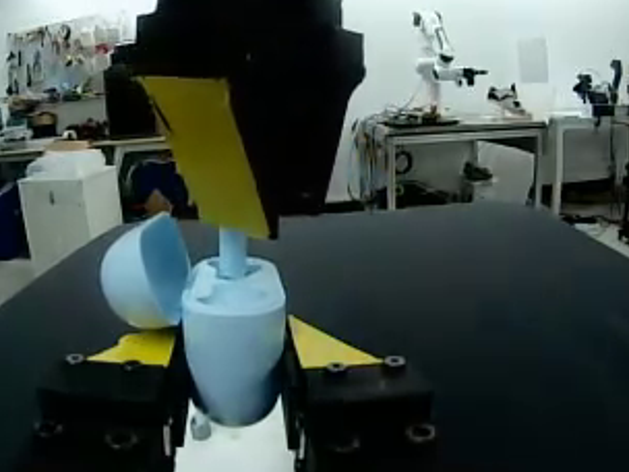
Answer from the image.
* **the spot at pixel [609, 226] to the earbud case @ [236, 319] straight line (m):** 3.27
* **less depth (the earbud case @ [236, 319] vs the spot at pixel [369, 323]):** earbud case @ [236, 319]
* **closer to viewer the spot at pixel [582, 87] vs the pale blue earbud @ [228, 251]:** pale blue earbud @ [228, 251]
* **the spot at pixel [19, 30] z-depth (m):** 2.72
* **estimated 3D distance, the spot at pixel [356, 152] to the pale blue earbud @ [228, 251] (m):** 2.99
* **depth of the spot at pixel [607, 276] (m):** 0.39
* **the spot at pixel [356, 152] depth from viewpoint (m):** 3.02
